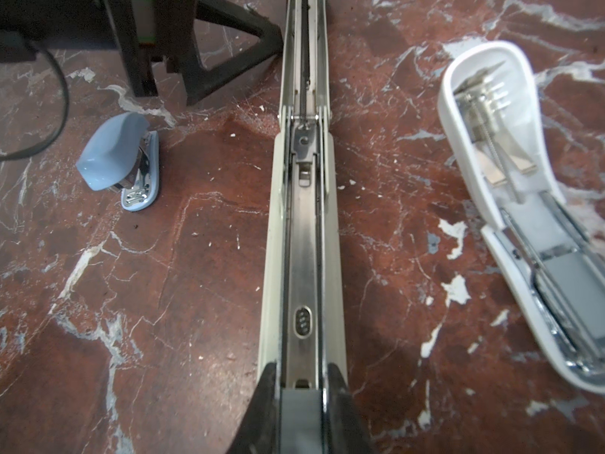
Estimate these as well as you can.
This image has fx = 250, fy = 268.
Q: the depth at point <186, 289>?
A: 14.2 centimetres, roughly.
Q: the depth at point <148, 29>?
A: 9.4 centimetres, roughly.
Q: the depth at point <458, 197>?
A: 11.7 centimetres, roughly.
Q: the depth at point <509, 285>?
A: 9.9 centimetres, roughly.
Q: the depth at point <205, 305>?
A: 13.5 centimetres, roughly.
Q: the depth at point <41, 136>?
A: 24.6 centimetres, roughly.
